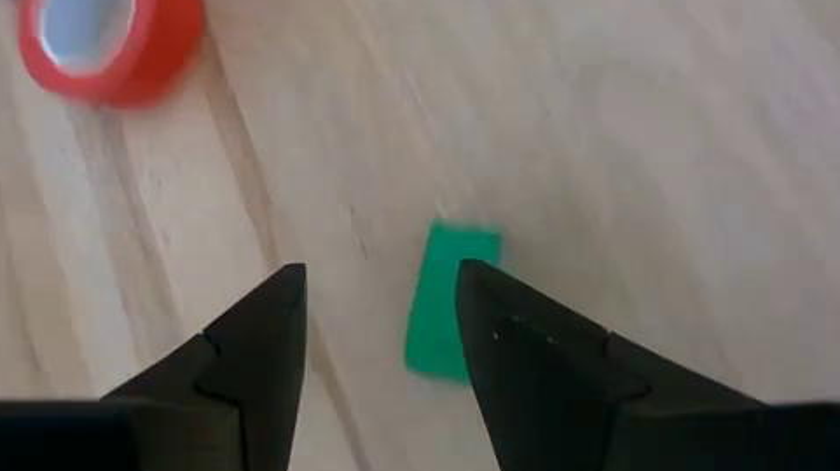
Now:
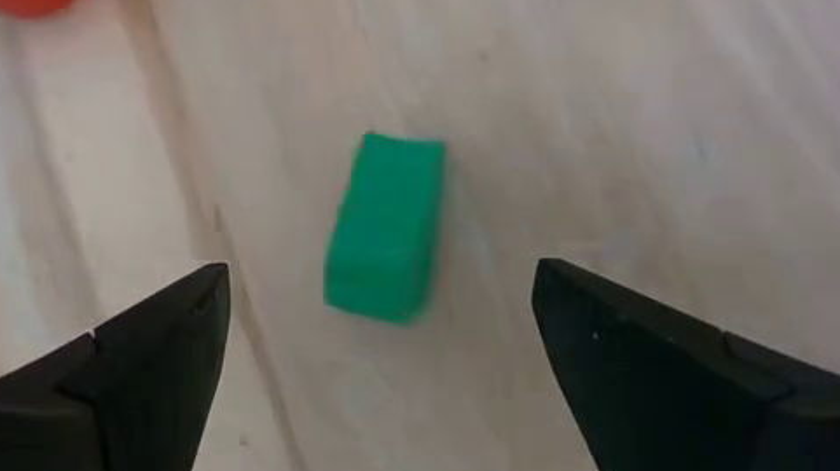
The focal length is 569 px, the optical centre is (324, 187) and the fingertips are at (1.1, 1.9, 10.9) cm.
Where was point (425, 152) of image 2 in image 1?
[484, 240]
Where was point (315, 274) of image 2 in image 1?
[391, 342]
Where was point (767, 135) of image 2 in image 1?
[778, 224]
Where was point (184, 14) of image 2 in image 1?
[265, 109]
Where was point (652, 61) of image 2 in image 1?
[677, 160]
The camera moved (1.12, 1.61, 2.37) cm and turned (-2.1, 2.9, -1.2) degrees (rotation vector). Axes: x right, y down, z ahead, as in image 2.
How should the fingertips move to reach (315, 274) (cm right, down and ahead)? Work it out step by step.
In image 1: (391, 342)
Lens distortion: small
With the camera's turn undone = (391, 342) rotated by (2.1, -2.9, 1.2) degrees = (358, 320)
Parallax in y = 320 - 274 = 46 px
Pixels from centre = 320 - 187 = 133 px
Depth = (focal length * move down - pixels from centre * move ahead) / parallax = (569 * 1.61 - 133 * 2.37) / 46 = (916.09 - 315.21) / 46 = 600.88 / 46 = 13.1 cm
Right of the camera = (x - centre x) * depth / focal length = (315 - 324) * 13.1 / 569 = -0.2 cm
Down from the camera = (y - centre y) * depth / focal length = (274 - 187) * 13.1 / 569 = 2.0 cm
From the fingertips = (right, down, depth) - fingertips = (-0.2, 2.0, 13.1) - (1.1, 1.9, 10.9) = (-1.3, 0.1, 2.2) cm
Between the fingers? no
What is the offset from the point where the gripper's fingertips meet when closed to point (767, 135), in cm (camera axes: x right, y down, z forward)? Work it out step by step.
In image 1: (778, 224)
Lens distortion: small
With the camera's turn undone = (778, 224) rotated by (2.1, -2.9, 1.2) degrees = (731, 211)
Parallax in y = 211 - 135 = 76 px
Pixels from centre = 211 - 187 = 24 px
Depth = (focal length * move down - pixels from centre * move ahead) / parallax = (569 * 1.61 - 24 * 2.37) / 76 = (916.09 - 56.88) / 76 = 859.21 / 76 = 11.3 cm
Right of the camera = (x - centre x) * depth / focal length = (767 - 324) * 11.3 / 569 = 8.8 cm
Down from the camera = (y - centre y) * depth / focal length = (135 - 187) * 11.3 / 569 = -1.0 cm
From the fingertips = (right, down, depth) - fingertips = (8.8, -1.0, 11.3) - (1.1, 1.9, 10.9) = (7.7, -2.9, 0.4) cm
Between the fingers? no
